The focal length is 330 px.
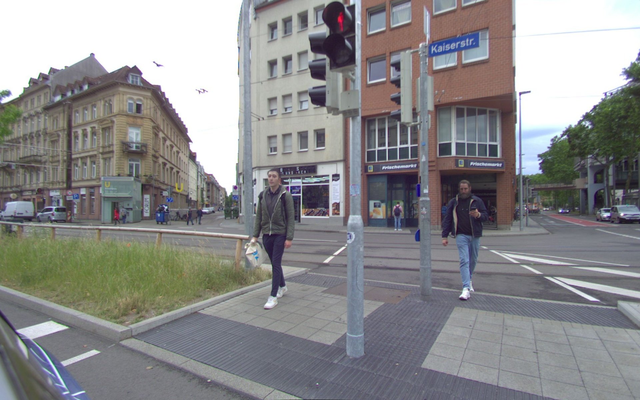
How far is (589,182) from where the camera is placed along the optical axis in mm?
60447

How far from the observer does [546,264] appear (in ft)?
27.1

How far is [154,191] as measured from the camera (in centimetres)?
4245

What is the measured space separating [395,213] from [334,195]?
4.83 m

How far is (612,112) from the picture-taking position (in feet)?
138

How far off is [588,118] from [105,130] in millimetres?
67287

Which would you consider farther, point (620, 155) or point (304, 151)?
point (620, 155)

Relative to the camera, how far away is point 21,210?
1644 inches

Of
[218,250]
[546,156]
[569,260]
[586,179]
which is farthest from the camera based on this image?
[546,156]

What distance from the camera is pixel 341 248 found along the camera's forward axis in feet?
38.3

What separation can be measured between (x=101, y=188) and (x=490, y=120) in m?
41.2

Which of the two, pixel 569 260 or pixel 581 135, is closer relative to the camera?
pixel 569 260

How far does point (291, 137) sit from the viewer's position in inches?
1004

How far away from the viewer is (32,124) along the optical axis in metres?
51.2

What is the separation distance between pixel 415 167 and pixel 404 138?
15.7 ft

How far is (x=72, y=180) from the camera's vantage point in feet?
143

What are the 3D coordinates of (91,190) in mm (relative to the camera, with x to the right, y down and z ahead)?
(-27415, -1048, 40846)

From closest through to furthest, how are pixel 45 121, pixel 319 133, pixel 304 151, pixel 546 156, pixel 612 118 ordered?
pixel 304 151, pixel 319 133, pixel 612 118, pixel 45 121, pixel 546 156

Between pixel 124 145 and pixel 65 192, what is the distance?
46.9ft

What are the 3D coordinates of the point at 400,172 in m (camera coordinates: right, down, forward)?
(5.44, -1.65, 21.20)

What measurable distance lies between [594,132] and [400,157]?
45728 millimetres

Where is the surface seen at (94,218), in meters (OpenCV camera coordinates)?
(-26.74, 2.31, 40.34)

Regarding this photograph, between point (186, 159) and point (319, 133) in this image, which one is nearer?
point (319, 133)
